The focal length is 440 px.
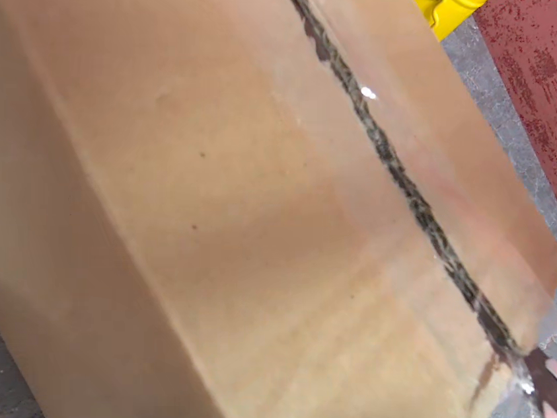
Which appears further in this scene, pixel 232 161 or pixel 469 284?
pixel 469 284

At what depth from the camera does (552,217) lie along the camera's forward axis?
514mm

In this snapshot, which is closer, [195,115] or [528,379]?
[195,115]

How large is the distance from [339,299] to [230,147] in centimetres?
3.8

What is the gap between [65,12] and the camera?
0.085 metres

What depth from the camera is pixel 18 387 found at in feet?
0.638

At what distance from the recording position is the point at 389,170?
12.2 centimetres

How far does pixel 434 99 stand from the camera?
15.0 centimetres

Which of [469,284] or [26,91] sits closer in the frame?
[26,91]

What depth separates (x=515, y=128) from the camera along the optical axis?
54.0 cm

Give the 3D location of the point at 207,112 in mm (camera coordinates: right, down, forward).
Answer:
(-15, -19, 95)

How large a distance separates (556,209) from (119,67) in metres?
0.574

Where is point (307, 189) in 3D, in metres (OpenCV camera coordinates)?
(0.007, -0.004, 0.102)

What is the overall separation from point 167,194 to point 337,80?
0.062 meters

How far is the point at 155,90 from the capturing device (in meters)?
0.090

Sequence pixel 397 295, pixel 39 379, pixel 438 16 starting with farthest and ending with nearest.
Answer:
1. pixel 438 16
2. pixel 39 379
3. pixel 397 295

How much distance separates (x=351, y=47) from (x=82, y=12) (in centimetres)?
7.5

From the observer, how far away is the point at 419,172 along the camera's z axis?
0.130 meters

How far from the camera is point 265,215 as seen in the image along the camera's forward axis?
0.093m

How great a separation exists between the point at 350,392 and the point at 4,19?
91mm

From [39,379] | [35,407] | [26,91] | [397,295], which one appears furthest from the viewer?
[35,407]

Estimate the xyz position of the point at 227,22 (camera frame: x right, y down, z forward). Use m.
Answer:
(-0.012, -0.041, 0.107)

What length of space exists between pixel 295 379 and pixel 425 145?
0.083m
